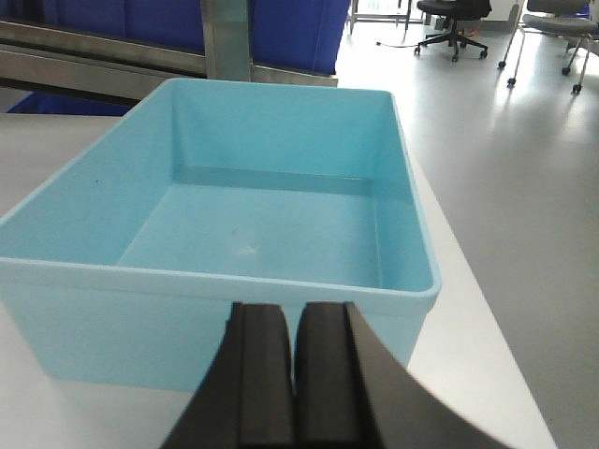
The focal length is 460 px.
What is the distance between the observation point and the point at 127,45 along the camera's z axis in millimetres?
686

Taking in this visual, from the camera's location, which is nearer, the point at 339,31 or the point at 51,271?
the point at 51,271

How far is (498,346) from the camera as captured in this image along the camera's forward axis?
0.324 metres

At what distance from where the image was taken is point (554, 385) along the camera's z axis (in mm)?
1167

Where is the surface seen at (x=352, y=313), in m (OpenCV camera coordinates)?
(0.012, 0.024, 0.104)

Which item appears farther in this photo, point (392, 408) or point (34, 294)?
point (34, 294)

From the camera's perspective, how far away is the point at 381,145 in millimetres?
489

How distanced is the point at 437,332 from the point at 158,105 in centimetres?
33.4

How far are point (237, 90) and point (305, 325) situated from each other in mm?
423

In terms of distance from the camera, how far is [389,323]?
0.759 feet

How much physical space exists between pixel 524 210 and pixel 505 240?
251 mm

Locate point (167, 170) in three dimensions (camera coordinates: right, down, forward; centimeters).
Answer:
(-14.0, -3.8, 49.1)

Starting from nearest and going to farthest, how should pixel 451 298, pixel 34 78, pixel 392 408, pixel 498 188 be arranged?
1. pixel 392 408
2. pixel 451 298
3. pixel 34 78
4. pixel 498 188

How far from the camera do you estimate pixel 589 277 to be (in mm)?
1514

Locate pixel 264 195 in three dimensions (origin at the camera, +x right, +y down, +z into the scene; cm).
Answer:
(-3.7, -1.3, 49.4)

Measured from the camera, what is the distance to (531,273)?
1526 mm

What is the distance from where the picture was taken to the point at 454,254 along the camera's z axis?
407 mm

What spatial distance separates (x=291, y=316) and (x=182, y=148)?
1.111 feet

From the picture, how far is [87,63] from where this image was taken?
66.7 cm

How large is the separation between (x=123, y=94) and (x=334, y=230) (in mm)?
424

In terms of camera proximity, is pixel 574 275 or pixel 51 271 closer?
pixel 51 271

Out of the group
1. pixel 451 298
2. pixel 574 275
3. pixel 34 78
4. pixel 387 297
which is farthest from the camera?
pixel 574 275

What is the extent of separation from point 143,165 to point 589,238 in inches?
68.91
